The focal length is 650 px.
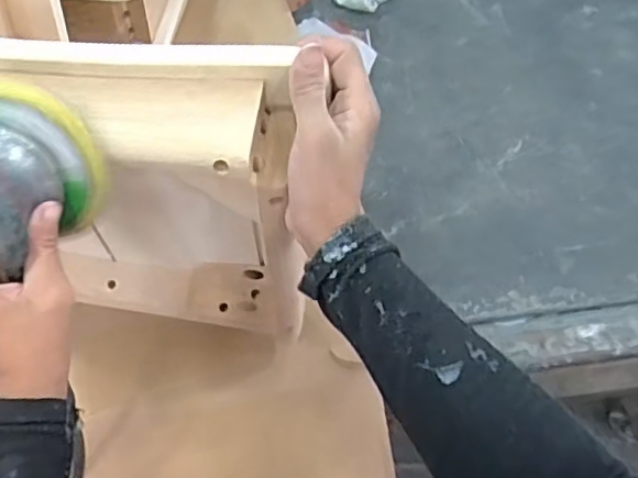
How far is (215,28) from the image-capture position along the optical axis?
974 mm

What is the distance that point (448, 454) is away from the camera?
368 mm

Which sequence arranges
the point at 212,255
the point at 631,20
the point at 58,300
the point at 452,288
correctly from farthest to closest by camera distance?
the point at 631,20, the point at 452,288, the point at 212,255, the point at 58,300

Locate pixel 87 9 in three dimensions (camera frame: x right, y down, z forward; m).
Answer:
(-0.257, -0.255, 0.677)

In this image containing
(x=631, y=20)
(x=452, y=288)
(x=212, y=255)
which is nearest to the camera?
(x=212, y=255)

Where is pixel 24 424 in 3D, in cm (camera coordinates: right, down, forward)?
(-15.7, 9.9, 32.6)

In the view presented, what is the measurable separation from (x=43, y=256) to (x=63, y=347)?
2.06 inches

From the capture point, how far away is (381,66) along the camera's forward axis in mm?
958

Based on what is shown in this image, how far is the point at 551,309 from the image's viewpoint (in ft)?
2.540

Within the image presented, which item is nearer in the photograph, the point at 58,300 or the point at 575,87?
the point at 58,300

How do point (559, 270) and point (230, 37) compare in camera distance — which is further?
point (230, 37)

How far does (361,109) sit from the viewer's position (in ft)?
1.270

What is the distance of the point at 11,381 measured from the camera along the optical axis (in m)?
0.322

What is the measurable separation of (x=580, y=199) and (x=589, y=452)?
54.0 cm

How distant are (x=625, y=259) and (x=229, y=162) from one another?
1.944 feet

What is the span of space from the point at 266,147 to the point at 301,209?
47 mm

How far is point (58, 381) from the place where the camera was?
1.103 feet

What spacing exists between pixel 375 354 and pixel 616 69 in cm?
79.6

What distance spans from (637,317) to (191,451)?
512mm

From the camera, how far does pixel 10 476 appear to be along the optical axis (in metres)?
0.313

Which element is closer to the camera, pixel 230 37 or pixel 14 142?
pixel 14 142

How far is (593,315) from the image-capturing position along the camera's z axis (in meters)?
0.779

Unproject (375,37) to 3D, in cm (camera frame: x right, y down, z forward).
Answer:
(7.8, -29.9, 97.7)
